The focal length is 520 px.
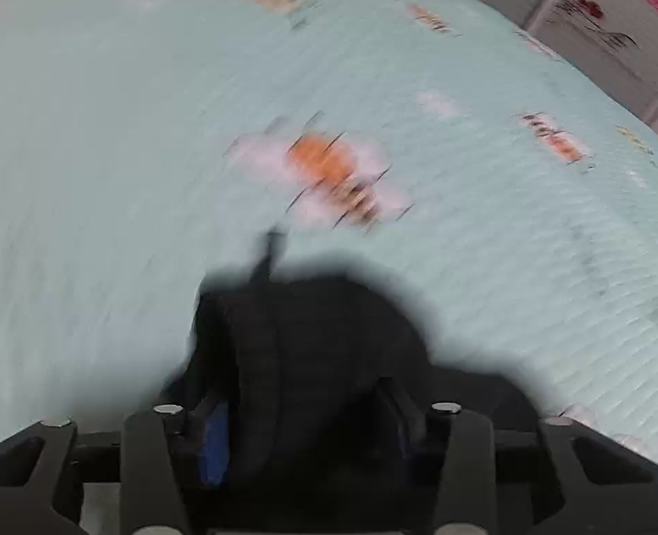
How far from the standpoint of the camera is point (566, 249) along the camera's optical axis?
490 millimetres

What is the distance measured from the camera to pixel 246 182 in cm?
33.7

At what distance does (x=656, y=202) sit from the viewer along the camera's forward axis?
0.770 m

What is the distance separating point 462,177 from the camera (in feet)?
1.561

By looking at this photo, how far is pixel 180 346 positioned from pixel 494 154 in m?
0.433

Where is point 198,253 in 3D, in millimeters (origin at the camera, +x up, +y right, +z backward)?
(8, -74, -284)

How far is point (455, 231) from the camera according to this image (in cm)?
41.2

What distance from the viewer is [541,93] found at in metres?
0.825

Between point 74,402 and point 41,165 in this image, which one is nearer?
point 74,402

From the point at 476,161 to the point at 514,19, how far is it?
1776mm

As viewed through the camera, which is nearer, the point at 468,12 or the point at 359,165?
the point at 359,165

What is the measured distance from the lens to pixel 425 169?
0.452 m

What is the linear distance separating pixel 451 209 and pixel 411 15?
492mm

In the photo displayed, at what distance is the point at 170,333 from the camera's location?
0.245 metres

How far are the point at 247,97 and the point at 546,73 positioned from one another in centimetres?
81.1

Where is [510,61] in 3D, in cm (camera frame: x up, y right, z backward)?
(38.4, 34.2, -86.4)

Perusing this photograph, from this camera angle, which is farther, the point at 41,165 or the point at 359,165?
the point at 359,165

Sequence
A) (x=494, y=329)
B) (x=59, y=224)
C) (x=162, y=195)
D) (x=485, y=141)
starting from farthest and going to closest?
(x=485, y=141) → (x=494, y=329) → (x=162, y=195) → (x=59, y=224)

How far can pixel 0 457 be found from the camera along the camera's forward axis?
0.238 ft

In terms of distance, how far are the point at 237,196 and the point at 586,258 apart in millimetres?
379

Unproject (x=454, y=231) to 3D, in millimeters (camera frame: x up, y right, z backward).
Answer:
(30, 102, -411)

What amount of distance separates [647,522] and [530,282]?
388mm

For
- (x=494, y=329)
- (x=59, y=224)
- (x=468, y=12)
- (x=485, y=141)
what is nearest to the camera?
(x=59, y=224)
